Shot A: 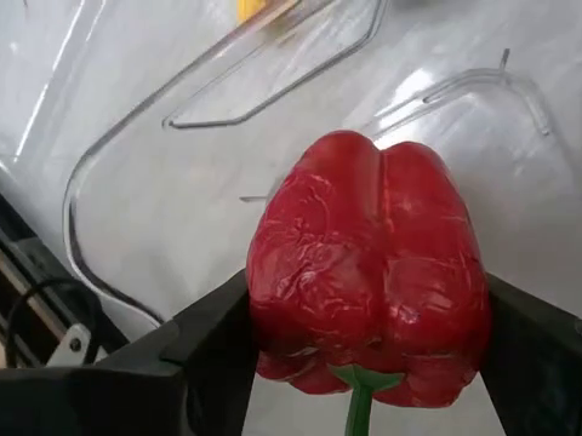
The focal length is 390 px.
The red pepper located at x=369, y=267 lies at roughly 8.1cm from the camera.
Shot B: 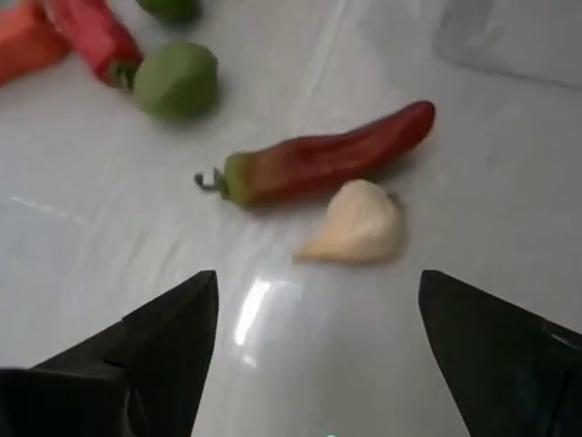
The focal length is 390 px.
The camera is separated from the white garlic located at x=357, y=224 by 21.3cm.
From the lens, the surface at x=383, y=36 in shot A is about 19.8cm away.
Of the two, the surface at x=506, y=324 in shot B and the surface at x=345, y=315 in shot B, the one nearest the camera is the surface at x=506, y=324 in shot B.
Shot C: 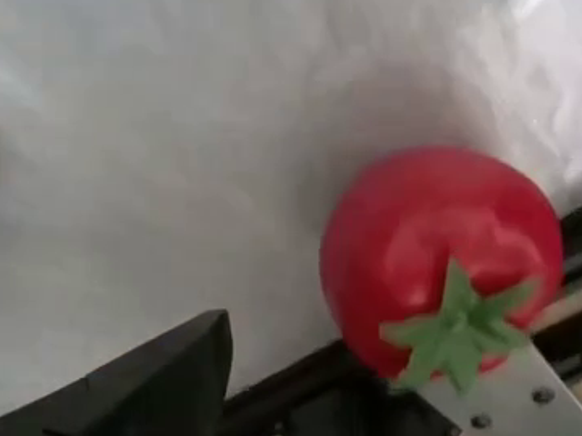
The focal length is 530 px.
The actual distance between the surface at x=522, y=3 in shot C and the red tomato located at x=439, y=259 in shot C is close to 8.1cm.
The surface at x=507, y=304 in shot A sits 7.8cm from the camera.
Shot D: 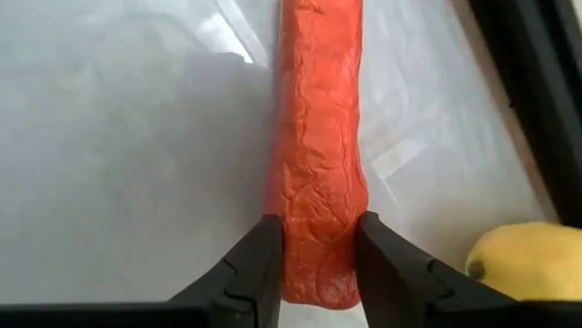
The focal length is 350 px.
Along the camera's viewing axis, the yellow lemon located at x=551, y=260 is 11.1cm out.
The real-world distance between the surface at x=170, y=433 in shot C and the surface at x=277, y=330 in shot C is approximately 15.5cm.
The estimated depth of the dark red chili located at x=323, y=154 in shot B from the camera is 22.5cm.
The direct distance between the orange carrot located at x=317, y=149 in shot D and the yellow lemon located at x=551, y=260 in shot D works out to 8.3cm.
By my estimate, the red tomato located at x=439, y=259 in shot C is 12.8cm from the camera.
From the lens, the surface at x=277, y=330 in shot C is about 23.4cm away.
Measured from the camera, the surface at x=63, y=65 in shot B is 30.9cm away.
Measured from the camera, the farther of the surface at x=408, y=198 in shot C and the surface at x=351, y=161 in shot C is the surface at x=351, y=161 in shot C.
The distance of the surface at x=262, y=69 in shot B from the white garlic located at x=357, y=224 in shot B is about 14.3cm.
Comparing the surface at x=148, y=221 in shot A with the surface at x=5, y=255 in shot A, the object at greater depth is the surface at x=5, y=255 in shot A.
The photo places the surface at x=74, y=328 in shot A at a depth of 29.5cm.
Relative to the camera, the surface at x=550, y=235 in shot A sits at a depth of 17.6cm.
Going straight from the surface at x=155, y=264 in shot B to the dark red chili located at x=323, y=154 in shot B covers 13.0cm.
